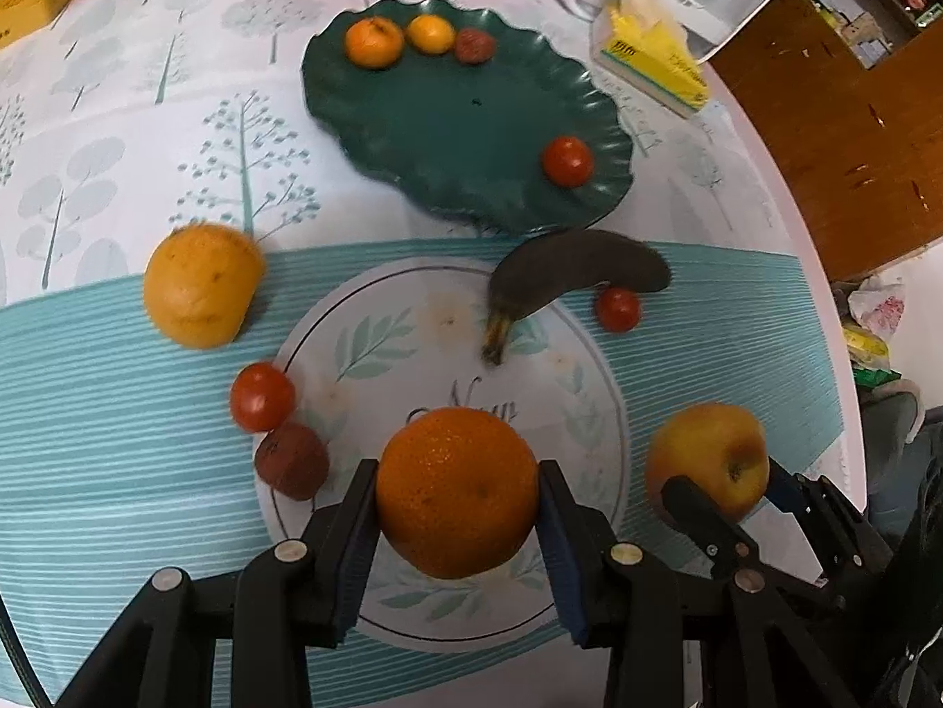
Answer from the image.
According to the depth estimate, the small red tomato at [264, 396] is 159 mm from the camera.
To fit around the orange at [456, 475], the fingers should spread 40 mm.
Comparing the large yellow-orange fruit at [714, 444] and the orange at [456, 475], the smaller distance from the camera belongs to the orange.
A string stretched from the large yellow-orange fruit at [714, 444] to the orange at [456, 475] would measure 133 mm.
